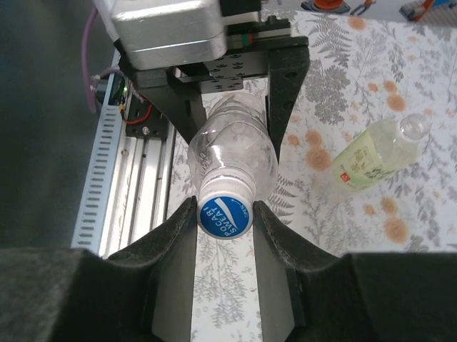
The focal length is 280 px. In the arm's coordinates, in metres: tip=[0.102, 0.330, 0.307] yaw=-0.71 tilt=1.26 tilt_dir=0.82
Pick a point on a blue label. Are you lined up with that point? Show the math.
Blue label: pixel (224, 216)
Going straight down, the gripper lands at: (226, 205)
Offset right in the picture: about -0.001 m
Offset up in the picture: about -0.008 m
Picture right, in the arm's axes = (cos(yaw), sin(yaw)) = (cos(-0.71), sin(-0.71)) = (0.758, -0.652)
Picture up, in the arm's axes = (-sin(yaw), cos(yaw)) = (0.652, 0.758)
Move = offset right * picture right + offset up * picture up = -0.001 * (0.758, -0.652) + (-0.008) * (0.652, 0.758) = (-0.006, -0.005) m
Target = tip + move = (0.102, 0.330) + (-0.006, -0.005) = (0.096, 0.325) m
Distance to move = sqrt((-0.006)^2 + (-0.005)^2) = 0.008 m
Lined up (within 0.02 m)? 0.008 < 0.02, so yes
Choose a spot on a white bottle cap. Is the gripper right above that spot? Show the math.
White bottle cap: pixel (226, 199)
Going straight down, the gripper lands at: (226, 205)
Offset right in the picture: about -0.001 m
Offset up in the picture: about 0.000 m
Picture right, in the arm's axes = (cos(yaw), sin(yaw)) = (cos(-0.71), sin(-0.71)) = (0.758, -0.652)
Picture up, in the arm's axes = (-sin(yaw), cos(yaw)) = (0.652, 0.758)
Move = offset right * picture right + offset up * picture up = -0.001 * (0.758, -0.652) + 0.000 * (0.652, 0.758) = (-0.001, 0.001) m
Target = tip + move = (0.102, 0.330) + (-0.001, 0.001) = (0.101, 0.331) m
Distance to move = sqrt((-0.001)^2 + 0.001^2) = 0.001 m
Lined up (within 0.02 m)? 0.001 < 0.02, so yes
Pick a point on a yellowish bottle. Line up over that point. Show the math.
Yellowish bottle: pixel (386, 147)
Going straight down, the gripper lands at: (226, 205)
Offset right in the picture: about 0.189 m
Offset up in the picture: about 0.103 m
Picture right, in the arm's axes = (cos(yaw), sin(yaw)) = (cos(-0.71), sin(-0.71)) = (0.758, -0.652)
Picture up, in the arm's axes = (-sin(yaw), cos(yaw)) = (0.652, 0.758)
Move = offset right * picture right + offset up * picture up = 0.189 * (0.758, -0.652) + 0.103 * (0.652, 0.758) = (0.210, -0.045) m
Target = tip + move = (0.102, 0.330) + (0.210, -0.045) = (0.312, 0.285) m
Distance to move = sqrt(0.210^2 + (-0.045)^2) = 0.215 m
Lined up to begin with (within 0.02 m)? 0.215 >= 0.02, so no
